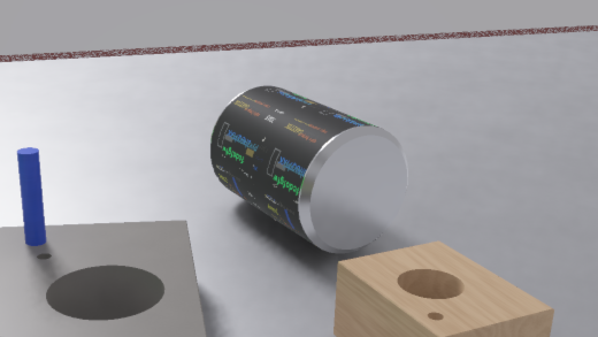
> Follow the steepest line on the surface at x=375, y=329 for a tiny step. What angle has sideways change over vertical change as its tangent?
0°.
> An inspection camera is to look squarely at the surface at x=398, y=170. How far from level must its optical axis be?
0°.
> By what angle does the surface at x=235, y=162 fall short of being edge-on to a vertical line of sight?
2°.
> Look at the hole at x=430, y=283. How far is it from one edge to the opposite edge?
2.8 cm.
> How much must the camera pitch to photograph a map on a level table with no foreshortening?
71°.
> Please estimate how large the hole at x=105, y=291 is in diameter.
5.1 cm.
